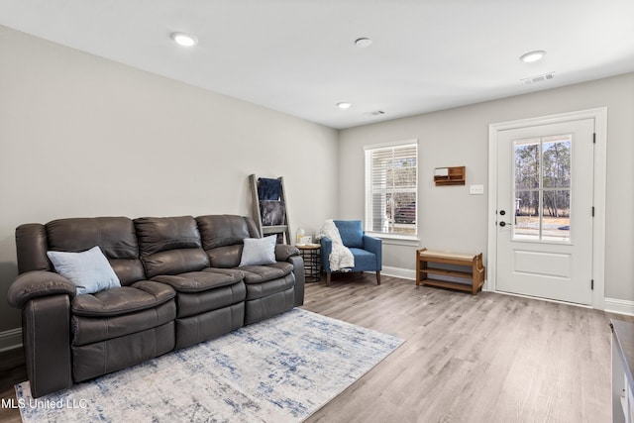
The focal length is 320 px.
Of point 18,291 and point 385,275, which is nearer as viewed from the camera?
point 18,291

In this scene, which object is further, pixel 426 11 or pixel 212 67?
pixel 212 67

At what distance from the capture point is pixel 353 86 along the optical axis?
3648 mm

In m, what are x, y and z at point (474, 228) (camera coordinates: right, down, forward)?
(2.12, 0.23, 4.30)

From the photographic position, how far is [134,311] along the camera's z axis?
7.03ft

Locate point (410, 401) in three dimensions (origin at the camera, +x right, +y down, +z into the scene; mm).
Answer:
(550, 1118, 1866)

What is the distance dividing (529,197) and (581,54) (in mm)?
1601

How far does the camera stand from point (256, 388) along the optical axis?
197 centimetres

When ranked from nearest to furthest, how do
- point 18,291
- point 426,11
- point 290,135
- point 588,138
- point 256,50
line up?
point 18,291 → point 426,11 → point 256,50 → point 588,138 → point 290,135

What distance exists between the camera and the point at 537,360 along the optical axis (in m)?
2.36

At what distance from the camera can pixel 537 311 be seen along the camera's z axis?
11.2 ft

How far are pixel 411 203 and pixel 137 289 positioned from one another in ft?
12.8

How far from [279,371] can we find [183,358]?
2.49 ft

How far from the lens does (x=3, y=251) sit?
2.47 metres

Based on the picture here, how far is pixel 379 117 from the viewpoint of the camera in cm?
494

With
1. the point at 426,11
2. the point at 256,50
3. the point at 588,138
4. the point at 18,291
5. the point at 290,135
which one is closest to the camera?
the point at 18,291

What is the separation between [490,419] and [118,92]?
389 cm

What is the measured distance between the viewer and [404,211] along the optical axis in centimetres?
504

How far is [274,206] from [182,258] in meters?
1.65

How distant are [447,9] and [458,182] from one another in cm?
266

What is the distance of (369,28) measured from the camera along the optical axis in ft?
8.03

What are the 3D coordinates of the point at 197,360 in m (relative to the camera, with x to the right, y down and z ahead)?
(-0.87, 1.09, 2.33)

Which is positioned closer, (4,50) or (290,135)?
(4,50)
